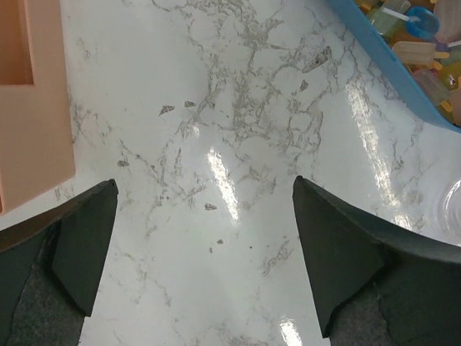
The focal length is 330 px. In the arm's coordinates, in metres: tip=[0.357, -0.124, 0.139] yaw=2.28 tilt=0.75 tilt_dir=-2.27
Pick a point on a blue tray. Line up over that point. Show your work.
Blue tray: at (408, 91)
Spot straight below the gripper: (228, 147)
Offset right in the picture ≈ 0.124 m
Offset up in the picture ≈ 0.045 m
Picture right, in the arm's axes = (cos(yaw), sin(yaw)) = (cos(2.28), sin(2.28)) = (-0.651, 0.759)
Picture up, in the arm's axes = (-sin(yaw), cos(yaw)) = (-0.759, -0.651)
Move = offset right × picture right + offset up × picture up = 0.124 × (-0.651, 0.759) + 0.045 × (-0.759, -0.651) = (-0.115, 0.065) m
Goal = tip + move = (0.357, -0.124) + (-0.115, 0.065) = (0.242, -0.059) m
Length of the move = √((-0.115)² + 0.065²) = 0.132 m
Lined up to begin with (within 0.02 m)? 0.132 ≥ 0.02, so no
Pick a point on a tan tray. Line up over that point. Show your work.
Tan tray: at (5, 147)
Spot straight below the gripper: (228, 147)
Offset right in the picture ≈ -0.137 m
Offset up in the picture ≈ 0.011 m
Picture right, in the arm's axes = (cos(yaw), sin(yaw)) = (cos(2.28), sin(2.28)) = (-0.651, 0.759)
Picture up, in the arm's axes = (-sin(yaw), cos(yaw)) = (-0.759, -0.651)
Move = offset right × picture right + offset up × picture up = -0.137 × (-0.651, 0.759) + 0.011 × (-0.759, -0.651) = (0.081, -0.111) m
Goal = tip + move = (0.357, -0.124) + (0.081, -0.111) = (0.438, -0.235) m
Length of the move = √(0.081² + (-0.111)²) = 0.137 m
Lined up to begin with (within 0.02 m)? 0.137 ≥ 0.02, so no
